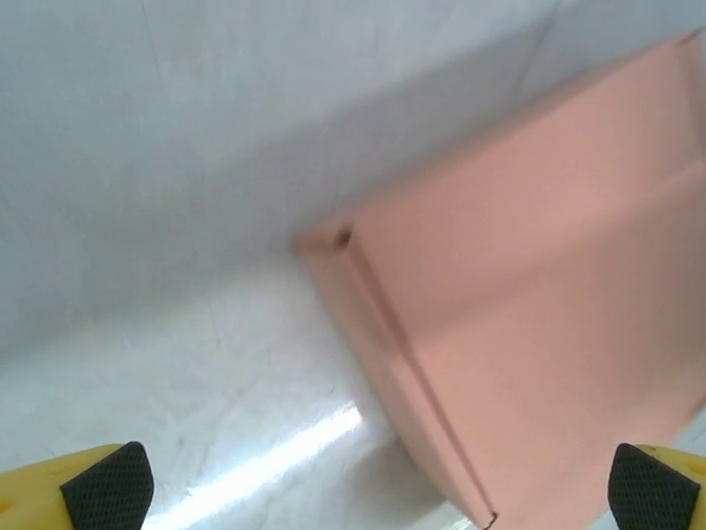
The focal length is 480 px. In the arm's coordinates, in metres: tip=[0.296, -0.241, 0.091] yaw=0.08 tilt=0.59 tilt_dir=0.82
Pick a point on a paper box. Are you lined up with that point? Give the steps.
Paper box: pixel (536, 298)
Going straight down, the gripper lands at: (284, 386)
Error right in the picture ≈ 0.067 m
Error up in the picture ≈ 0.029 m
Picture right, in the arm's axes = (cos(yaw), sin(yaw)) = (cos(0.08), sin(0.08)) = (0.997, 0.080)
Picture up, in the arm's axes = (-sin(yaw), cos(yaw)) = (-0.080, 0.997)
Move = error right · picture right + error up · picture up = 0.067 · (0.997, 0.080) + 0.029 · (-0.080, 0.997) = (0.064, 0.034) m
Target = tip + move = (0.296, -0.241) + (0.064, 0.034) = (0.360, -0.207) m
Distance to move = √(0.064² + 0.034²) = 0.072 m
Lined up (within 0.02 m)? 0.072 ≥ 0.02, so no
